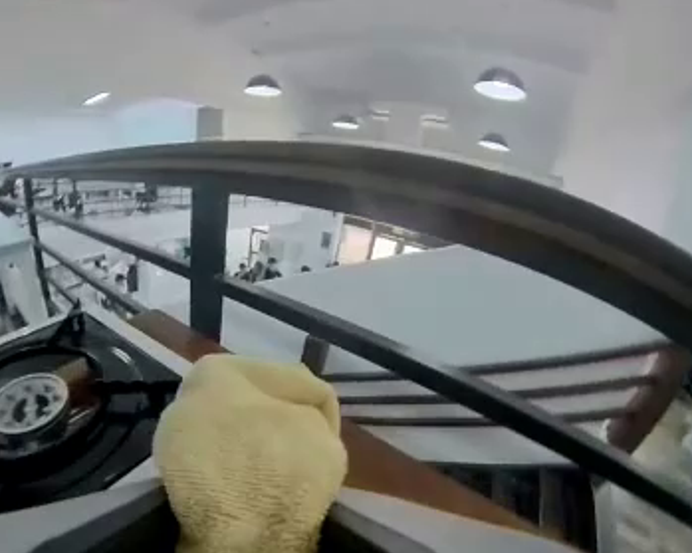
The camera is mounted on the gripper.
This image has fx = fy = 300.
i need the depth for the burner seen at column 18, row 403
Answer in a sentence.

Seen from the camera, the burner seen at column 18, row 403 lies at a depth of 4.8 in.

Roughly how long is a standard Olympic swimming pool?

An Olympic swimming pool is 50 metres long.

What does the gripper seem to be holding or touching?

A bunched-up cloth

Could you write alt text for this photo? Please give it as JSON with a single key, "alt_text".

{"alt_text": "A wrist-camera view of a yellow cloth beside a black stove burner, with a dark railing overlooking a bright, white-walled indoor space with hanging lamps."}

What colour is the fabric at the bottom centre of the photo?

Pale yellow

